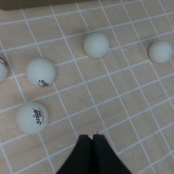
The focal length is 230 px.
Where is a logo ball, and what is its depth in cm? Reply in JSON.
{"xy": [31, 117], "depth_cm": 27.4}
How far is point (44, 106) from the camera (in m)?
0.325
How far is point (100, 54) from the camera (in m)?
0.360
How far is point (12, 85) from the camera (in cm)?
31.5
